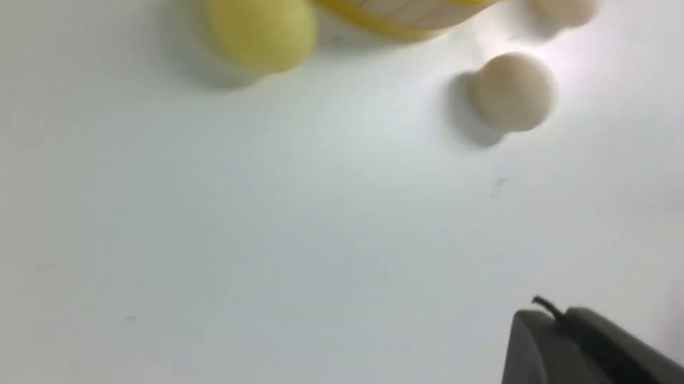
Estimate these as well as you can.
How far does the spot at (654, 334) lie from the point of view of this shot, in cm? 49.5cm, roughly.
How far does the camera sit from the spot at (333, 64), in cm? Estimated at 36.5cm.
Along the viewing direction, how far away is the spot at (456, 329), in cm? Roughly 37.7cm.
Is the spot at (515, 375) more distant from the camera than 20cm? No.
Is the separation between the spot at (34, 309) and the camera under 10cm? No.
